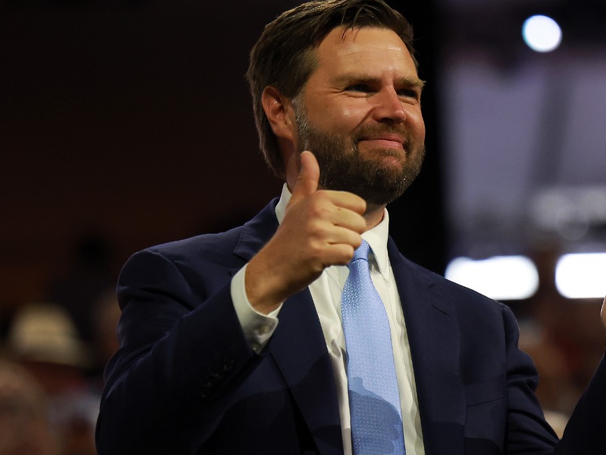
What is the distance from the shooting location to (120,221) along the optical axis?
644 inches

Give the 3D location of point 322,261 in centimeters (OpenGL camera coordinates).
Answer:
(3, -4, -279)

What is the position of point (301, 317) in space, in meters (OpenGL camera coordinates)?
(0.00, -0.14, -3.43)

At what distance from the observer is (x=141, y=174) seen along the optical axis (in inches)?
649

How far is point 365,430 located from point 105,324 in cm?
652

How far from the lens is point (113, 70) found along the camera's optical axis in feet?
53.8

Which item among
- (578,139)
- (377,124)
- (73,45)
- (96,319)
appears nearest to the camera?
(377,124)

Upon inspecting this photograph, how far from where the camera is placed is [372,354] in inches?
135

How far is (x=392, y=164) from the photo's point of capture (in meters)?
3.59

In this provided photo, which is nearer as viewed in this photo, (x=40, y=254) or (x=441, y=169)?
(x=441, y=169)

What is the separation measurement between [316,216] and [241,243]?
840 millimetres

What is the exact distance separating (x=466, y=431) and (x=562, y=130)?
19.6 m

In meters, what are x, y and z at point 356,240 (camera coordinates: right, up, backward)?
(0.07, -0.02, -2.83)

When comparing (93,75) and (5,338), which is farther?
(93,75)

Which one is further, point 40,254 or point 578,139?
point 578,139

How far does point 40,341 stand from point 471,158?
15.6 meters

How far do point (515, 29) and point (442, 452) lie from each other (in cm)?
1290

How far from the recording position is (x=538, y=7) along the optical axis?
47.4 feet

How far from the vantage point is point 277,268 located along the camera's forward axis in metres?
2.85

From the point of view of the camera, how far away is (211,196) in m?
16.6

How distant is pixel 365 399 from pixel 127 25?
1299 centimetres

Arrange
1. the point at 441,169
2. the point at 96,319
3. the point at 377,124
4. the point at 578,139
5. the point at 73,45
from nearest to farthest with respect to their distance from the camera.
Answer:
the point at 377,124 → the point at 441,169 → the point at 96,319 → the point at 73,45 → the point at 578,139

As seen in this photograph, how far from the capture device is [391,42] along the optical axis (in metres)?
3.79
